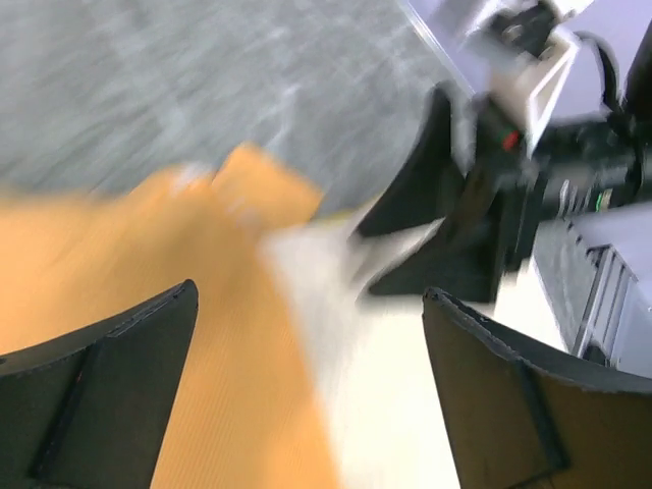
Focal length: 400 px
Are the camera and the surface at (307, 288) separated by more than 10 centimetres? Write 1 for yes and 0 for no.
1
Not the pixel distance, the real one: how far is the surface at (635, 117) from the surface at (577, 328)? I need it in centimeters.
46
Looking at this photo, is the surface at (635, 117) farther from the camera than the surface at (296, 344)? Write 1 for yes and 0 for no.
0
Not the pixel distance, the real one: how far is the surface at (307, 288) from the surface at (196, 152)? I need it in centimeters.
16
